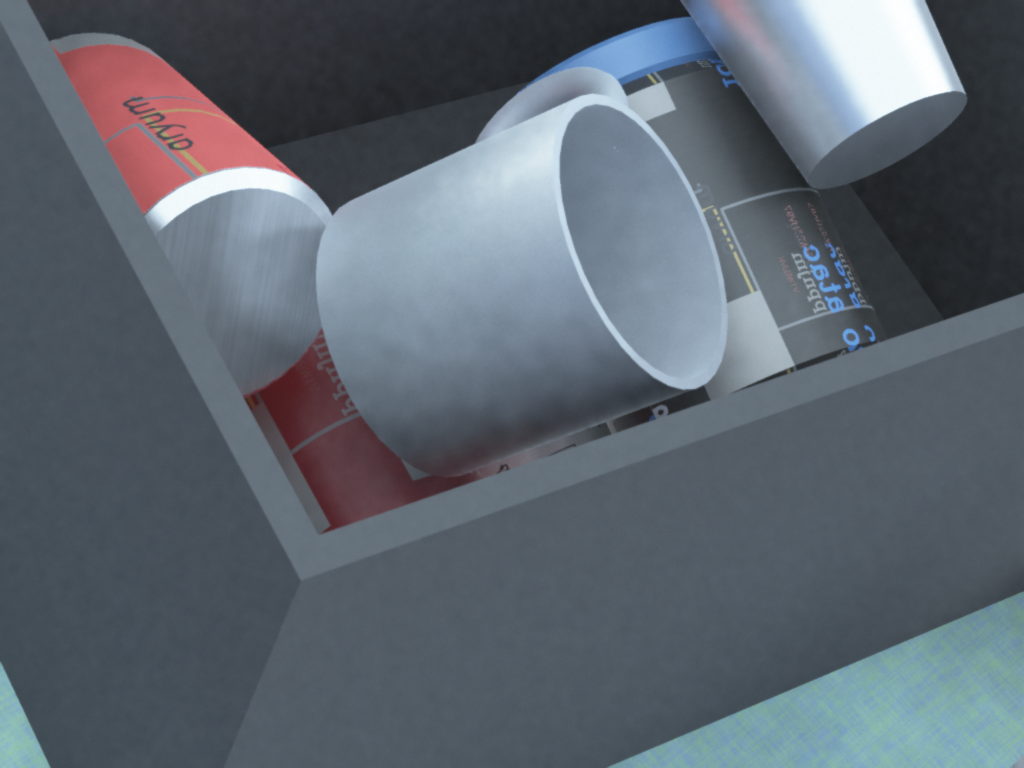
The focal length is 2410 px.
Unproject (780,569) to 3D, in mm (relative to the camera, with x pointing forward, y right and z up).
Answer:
(664, 74, -51)

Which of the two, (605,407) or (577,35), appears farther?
(577,35)

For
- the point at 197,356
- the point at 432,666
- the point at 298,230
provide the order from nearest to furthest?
the point at 197,356 → the point at 432,666 → the point at 298,230

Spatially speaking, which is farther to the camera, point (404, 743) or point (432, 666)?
point (404, 743)

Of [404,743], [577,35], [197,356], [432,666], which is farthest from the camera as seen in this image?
[577,35]

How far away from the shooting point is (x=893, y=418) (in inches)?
23.79

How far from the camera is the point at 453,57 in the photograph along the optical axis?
85.7 centimetres

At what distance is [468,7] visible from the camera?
0.835 metres

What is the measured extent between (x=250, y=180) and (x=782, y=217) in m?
0.161

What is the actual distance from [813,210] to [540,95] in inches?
3.50

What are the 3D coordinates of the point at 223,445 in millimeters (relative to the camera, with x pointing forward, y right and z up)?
(515, -62, -13)

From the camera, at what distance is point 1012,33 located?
32.11 inches

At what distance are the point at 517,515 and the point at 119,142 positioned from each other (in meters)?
0.201

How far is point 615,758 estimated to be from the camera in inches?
29.29

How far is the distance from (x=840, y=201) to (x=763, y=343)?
0.740 feet

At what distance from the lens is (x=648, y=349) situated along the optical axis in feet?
2.250

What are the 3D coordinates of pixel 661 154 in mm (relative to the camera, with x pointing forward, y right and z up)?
(678, 42, 65)

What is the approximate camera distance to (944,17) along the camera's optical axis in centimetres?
84.2

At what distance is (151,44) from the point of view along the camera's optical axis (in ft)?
2.497

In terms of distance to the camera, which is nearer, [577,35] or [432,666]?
[432,666]

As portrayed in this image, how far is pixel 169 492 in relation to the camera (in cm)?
55.1

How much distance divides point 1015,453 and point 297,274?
0.209 metres

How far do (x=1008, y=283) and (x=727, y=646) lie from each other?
218 millimetres
